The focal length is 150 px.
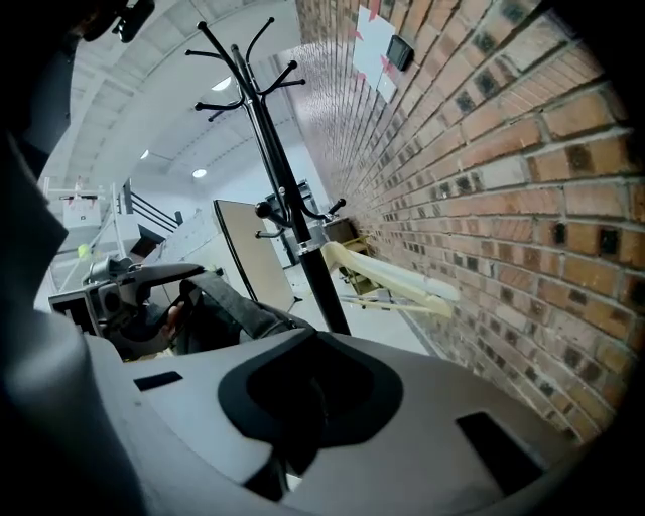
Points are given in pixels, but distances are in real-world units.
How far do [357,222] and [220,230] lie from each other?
1.623 m

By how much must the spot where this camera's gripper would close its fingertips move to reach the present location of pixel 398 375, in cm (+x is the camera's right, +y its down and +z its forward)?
(4.3, 0.1, -5.3)

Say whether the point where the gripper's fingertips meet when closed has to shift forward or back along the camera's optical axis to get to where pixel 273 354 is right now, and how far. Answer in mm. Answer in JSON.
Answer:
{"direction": "back", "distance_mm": 34}

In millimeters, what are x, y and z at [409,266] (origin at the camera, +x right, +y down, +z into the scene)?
(525, 64, 816)

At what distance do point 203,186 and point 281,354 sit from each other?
23.352 ft

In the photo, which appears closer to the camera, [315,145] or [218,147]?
[315,145]

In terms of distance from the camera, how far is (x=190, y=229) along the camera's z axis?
1.500 metres

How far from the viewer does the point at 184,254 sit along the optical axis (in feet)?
5.195

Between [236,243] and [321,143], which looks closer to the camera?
[236,243]

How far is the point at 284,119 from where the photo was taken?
12.931 ft

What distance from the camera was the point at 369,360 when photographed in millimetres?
68

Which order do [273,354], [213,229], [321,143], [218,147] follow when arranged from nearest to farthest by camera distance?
[273,354], [213,229], [321,143], [218,147]

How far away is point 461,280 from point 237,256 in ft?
5.918

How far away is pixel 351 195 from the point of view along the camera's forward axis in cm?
162.0

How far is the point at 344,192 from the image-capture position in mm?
1962

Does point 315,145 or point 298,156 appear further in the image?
point 298,156

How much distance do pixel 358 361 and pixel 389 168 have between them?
0.792 meters

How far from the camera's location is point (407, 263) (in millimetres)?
832

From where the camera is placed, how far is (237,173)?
4707 millimetres

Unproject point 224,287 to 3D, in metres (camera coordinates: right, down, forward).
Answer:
(-0.105, 0.035, 0.149)

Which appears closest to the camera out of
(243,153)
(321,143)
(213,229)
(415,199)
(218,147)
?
(415,199)

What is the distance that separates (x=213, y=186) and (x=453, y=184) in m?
6.773

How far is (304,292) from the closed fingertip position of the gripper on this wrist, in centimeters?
268.2

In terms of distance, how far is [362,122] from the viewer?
633 mm

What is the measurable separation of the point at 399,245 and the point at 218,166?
21.673ft

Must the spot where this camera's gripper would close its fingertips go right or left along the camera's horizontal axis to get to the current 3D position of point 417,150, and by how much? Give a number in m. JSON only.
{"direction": "right", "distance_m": 0.330}

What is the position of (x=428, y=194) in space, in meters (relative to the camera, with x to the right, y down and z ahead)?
(0.379, -0.216, 0.444)
